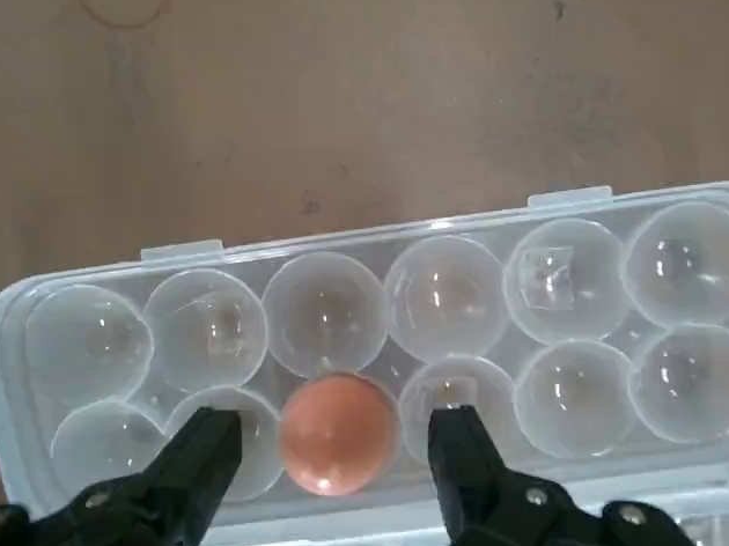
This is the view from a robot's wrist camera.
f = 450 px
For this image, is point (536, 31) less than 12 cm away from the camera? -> no
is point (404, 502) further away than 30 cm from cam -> no
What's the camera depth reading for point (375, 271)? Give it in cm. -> approximately 17.4 cm
